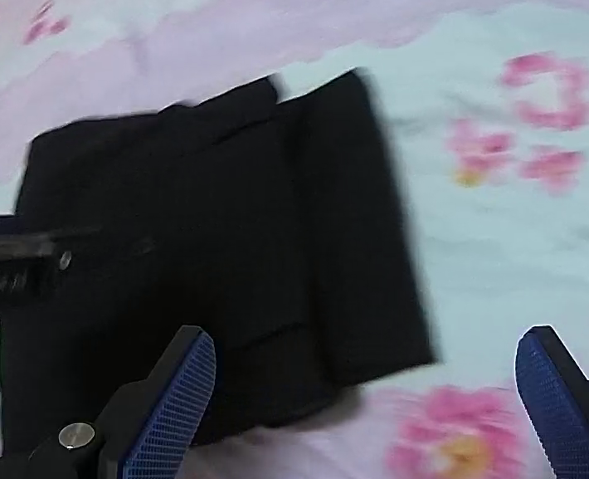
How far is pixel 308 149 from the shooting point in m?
0.348

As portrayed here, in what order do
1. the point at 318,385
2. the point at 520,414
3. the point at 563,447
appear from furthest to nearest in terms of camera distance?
the point at 318,385
the point at 520,414
the point at 563,447

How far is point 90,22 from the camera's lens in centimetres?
52.2

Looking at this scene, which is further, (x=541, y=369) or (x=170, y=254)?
(x=170, y=254)

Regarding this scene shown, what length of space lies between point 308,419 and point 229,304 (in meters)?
0.089

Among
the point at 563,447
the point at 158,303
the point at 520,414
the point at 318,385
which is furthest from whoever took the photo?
the point at 158,303

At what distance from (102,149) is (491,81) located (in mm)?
327

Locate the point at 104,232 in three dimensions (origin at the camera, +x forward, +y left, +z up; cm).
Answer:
(39.0, 15.1, 0.3)

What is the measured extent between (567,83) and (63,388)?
41.4cm

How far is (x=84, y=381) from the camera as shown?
1.113ft

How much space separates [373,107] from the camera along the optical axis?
0.342m

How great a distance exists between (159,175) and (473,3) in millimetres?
279

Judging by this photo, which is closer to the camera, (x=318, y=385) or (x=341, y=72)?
(x=318, y=385)

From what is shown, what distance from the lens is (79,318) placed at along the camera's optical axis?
1.198 feet

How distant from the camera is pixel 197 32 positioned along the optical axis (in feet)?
1.484

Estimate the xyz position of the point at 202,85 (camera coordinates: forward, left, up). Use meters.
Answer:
(0.427, 0.082, 0.131)

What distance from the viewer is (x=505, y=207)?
287 mm

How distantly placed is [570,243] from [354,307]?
131 mm

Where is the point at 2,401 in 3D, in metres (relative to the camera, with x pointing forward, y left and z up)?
(0.352, 0.238, -0.133)

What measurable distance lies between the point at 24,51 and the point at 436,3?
0.500 metres

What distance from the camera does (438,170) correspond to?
31.5 cm

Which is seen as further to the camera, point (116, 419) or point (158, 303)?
point (158, 303)

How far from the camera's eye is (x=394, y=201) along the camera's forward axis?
0.311 m
